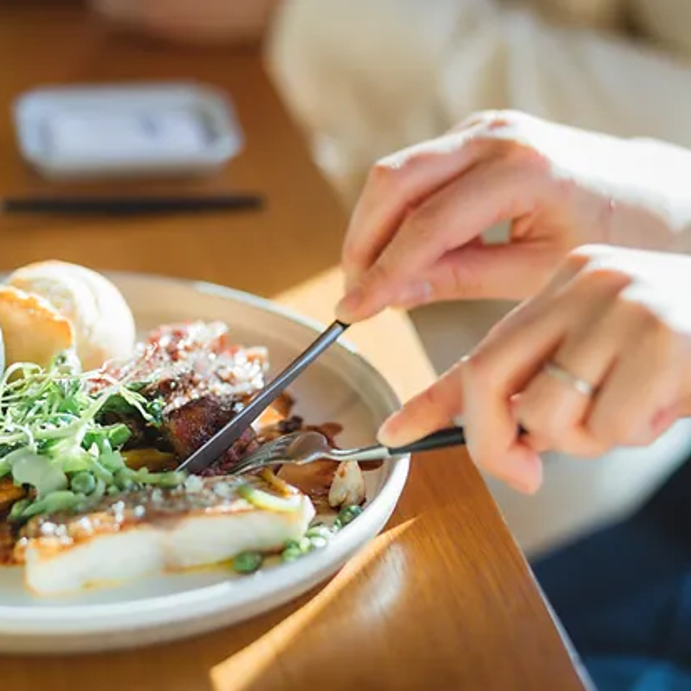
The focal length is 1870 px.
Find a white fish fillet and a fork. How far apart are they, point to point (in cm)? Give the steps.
White fish fillet: at (156, 534), depth ≈ 55.4 cm
Fork: at (324, 451), depth ≈ 59.8 cm
Difference in the image plane ≈ 5.7 cm
Depth difference = 59.8 - 55.4 = 4.4 cm
Distance = √(difference in the image plane² + depth difference²) = √(5.7² + 4.4²) = 7.2 cm
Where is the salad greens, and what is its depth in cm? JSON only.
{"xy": [45, 438], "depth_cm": 58.7}
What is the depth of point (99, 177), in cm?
85.0
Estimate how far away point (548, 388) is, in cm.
53.2
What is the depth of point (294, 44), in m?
1.06
